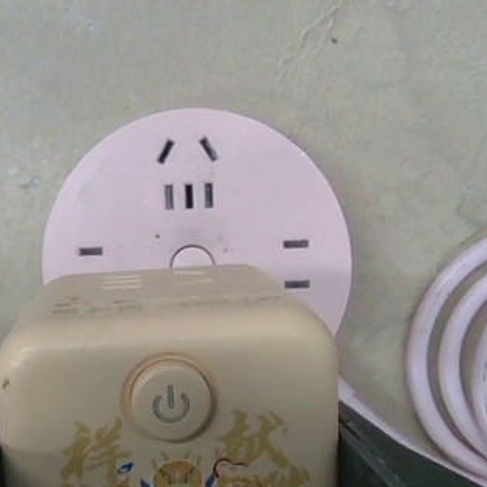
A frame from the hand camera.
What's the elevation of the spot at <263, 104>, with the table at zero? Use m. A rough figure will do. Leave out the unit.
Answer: 0.00
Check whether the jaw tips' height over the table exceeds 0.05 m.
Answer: Yes
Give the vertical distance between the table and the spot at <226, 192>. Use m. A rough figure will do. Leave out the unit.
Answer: 0.03
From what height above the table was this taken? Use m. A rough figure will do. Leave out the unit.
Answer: 0.25
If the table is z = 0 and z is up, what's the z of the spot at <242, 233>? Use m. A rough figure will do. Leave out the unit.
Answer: 0.03
